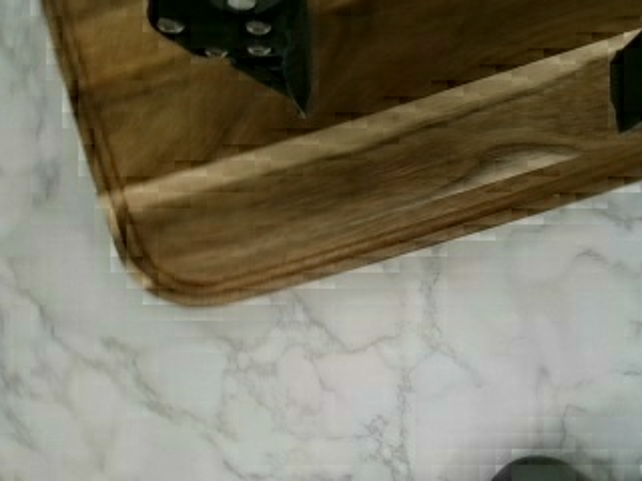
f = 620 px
**Let me know the depth of the point at 81,179. (in cm) Round it. Answer in JSON.**
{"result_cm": 41}

**At what distance from the camera does the point at 622,315 appear (cm)? Round it. Answer in JSON.**
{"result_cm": 38}

**Estimate the true distance between the point at 484,393 and the point at 95,55. (in cm) Round it. Answer in JSON.**
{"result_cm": 33}

**Estimate the distance between the camera and the point at 390,377. (in cm) Round it. Answer in JSON.**
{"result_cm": 39}

**distance from camera to the point at 368,265 (cm)? Round it. Answer in JSON.**
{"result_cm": 39}

**is the point at 484,393 further away than 30 cm from cam
Answer in JSON.**
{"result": true}

**Taking 20 cm as the threshold, is the point at 95,55 beyond it from the camera? Answer in JSON.**
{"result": true}

